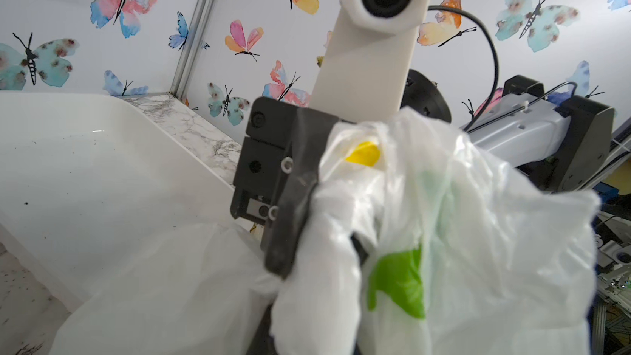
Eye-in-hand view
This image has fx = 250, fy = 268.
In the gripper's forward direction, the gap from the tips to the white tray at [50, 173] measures 10.0 inches.
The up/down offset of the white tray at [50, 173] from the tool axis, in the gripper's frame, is 3.1 inches down.
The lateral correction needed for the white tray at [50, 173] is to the left.
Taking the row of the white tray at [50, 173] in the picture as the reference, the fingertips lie below it.
